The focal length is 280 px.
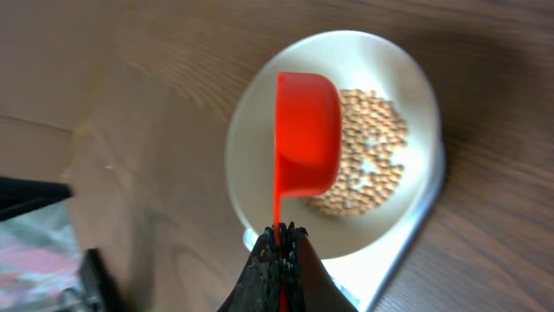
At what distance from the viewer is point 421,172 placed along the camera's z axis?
0.191 m

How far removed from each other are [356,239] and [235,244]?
8.08 inches

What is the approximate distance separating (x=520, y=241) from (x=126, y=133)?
66.3 cm

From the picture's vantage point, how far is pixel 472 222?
0.717 feet

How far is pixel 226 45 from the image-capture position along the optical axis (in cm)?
45.8

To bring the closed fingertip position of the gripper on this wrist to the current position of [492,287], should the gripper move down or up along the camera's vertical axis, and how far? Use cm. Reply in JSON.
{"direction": "down", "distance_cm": 6.3}

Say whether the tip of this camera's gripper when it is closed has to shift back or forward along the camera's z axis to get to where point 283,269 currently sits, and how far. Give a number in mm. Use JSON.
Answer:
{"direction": "back", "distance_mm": 21}

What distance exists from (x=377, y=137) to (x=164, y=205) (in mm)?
380

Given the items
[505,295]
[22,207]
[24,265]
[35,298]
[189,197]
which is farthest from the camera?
[35,298]

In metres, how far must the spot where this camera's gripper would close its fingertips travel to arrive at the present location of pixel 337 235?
0.140

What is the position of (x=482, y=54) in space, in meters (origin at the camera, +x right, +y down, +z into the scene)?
(0.177, -0.085, 0.236)

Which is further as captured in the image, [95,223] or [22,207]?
[95,223]

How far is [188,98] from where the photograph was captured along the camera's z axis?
19.49 inches

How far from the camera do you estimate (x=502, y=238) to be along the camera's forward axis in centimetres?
20.6

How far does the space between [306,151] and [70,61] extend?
0.864 m

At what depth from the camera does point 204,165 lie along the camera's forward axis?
1.419ft

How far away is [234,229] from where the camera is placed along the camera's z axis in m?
0.369

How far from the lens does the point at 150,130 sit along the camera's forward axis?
55.6 cm

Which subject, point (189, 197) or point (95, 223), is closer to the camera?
point (189, 197)

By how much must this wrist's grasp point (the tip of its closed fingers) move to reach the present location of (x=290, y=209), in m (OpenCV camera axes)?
(0.015, 0.015, 0.161)

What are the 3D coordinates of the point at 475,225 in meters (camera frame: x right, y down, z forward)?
(0.157, 0.056, 0.217)

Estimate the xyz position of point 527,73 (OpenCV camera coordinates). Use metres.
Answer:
(0.196, -0.063, 0.216)

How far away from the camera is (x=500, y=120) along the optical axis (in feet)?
0.721

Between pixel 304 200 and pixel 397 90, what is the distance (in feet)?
0.408

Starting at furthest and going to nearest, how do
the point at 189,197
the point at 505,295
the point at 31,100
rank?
1. the point at 31,100
2. the point at 189,197
3. the point at 505,295

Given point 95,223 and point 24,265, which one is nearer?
point 95,223

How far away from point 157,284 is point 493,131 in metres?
0.483
